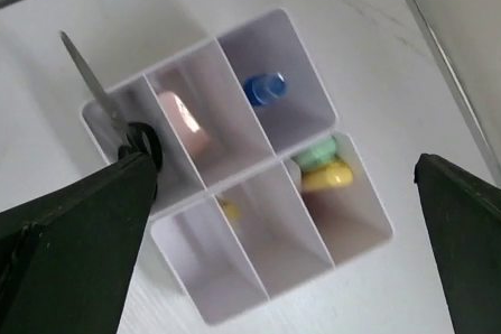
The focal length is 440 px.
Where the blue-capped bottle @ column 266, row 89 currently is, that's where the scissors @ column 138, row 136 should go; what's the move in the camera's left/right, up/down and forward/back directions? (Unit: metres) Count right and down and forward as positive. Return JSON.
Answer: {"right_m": 0.10, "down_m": -0.03, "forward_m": -0.04}
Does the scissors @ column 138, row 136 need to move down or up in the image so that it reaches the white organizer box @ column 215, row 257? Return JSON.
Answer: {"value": "down"}
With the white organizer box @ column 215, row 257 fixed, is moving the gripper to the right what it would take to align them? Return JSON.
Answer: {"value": false}
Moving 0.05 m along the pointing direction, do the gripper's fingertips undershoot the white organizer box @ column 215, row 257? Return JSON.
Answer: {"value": true}
